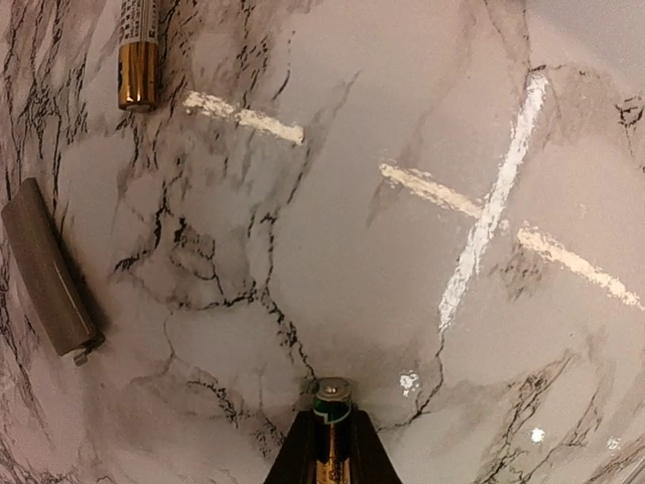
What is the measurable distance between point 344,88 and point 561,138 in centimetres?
5.7

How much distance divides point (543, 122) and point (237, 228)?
0.082m

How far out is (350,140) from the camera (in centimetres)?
7.4

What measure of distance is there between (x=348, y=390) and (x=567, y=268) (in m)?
0.071

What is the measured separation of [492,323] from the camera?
8.4cm

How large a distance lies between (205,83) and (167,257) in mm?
46

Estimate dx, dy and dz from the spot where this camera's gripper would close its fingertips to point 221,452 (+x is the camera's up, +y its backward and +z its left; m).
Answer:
(-0.018, -0.008, 0.039)

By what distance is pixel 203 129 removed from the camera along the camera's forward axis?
75mm

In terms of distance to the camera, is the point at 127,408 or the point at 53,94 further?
the point at 127,408

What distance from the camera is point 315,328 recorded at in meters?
0.086

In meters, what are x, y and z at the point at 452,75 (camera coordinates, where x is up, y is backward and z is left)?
(0.041, -0.069, -0.029)

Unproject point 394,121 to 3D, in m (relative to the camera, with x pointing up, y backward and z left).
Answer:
(0.029, -0.073, -0.015)

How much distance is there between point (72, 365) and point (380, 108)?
133mm

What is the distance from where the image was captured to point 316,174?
0.252 ft

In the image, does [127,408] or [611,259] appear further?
[127,408]

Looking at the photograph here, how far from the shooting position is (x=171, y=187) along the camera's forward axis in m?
0.079

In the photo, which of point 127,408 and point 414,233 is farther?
point 127,408

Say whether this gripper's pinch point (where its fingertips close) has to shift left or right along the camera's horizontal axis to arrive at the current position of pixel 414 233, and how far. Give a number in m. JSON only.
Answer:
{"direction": "right", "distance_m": 0.019}

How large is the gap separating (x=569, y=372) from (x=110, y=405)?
0.163 meters

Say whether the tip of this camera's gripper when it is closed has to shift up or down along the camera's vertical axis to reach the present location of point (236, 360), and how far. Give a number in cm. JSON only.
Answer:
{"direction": "up", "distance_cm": 2.2}

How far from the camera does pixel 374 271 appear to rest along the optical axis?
82 mm

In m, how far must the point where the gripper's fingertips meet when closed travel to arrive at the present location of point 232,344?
0.039

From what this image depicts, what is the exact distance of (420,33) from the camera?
0.067 meters

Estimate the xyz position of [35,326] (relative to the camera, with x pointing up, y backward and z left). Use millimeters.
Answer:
(-29, -94, 111)

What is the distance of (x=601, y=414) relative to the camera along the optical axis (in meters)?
0.093
